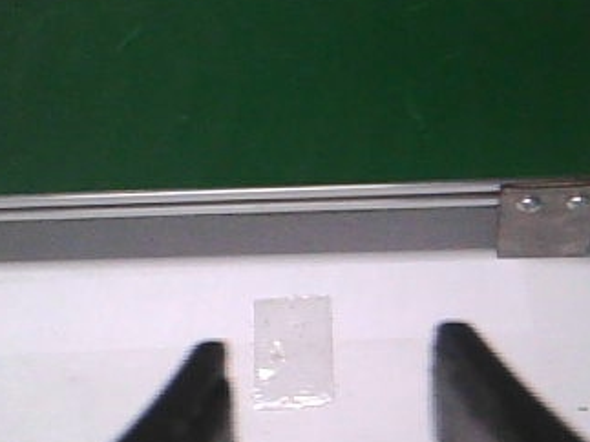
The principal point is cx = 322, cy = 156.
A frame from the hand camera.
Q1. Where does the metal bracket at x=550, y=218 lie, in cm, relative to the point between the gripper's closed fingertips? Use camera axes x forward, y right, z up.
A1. (19.5, 7.6, 1.0)

